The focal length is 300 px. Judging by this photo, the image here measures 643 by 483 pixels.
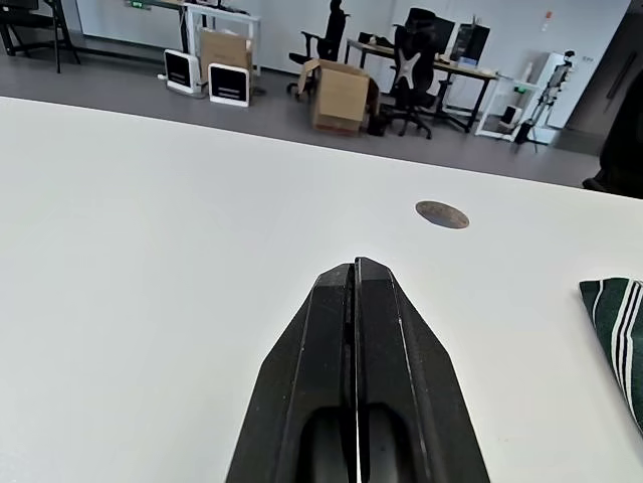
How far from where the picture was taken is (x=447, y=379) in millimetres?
58

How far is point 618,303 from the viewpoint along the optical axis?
23.5 centimetres

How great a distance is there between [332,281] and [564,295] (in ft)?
0.895

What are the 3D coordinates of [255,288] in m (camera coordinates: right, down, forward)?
(-0.053, 0.021, 0.212)

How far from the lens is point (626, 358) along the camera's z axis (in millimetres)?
202

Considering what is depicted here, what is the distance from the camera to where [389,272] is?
8.2cm

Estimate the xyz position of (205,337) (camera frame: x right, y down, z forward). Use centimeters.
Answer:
(-7.3, 4.6, 17.6)

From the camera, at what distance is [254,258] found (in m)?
0.237

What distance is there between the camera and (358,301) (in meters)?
0.072

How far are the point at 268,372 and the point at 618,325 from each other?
27.6 centimetres

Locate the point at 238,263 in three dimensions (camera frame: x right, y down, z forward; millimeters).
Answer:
(-70, 3, 229)

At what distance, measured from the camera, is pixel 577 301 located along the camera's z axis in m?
0.258

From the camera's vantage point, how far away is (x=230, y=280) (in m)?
0.213

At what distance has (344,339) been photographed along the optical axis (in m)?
0.064
